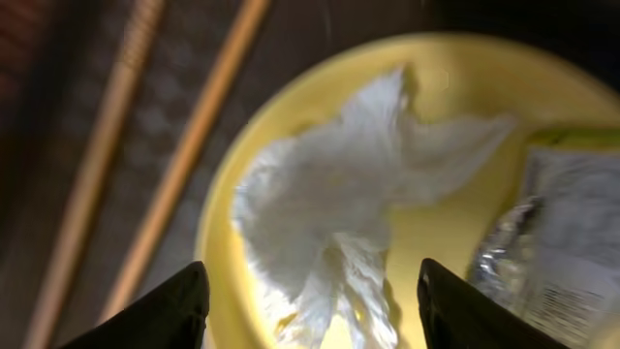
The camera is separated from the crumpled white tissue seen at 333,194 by 144 millimeters.
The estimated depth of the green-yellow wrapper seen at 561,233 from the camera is 112 millimeters.
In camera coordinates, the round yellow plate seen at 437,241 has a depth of 137 millimeters.
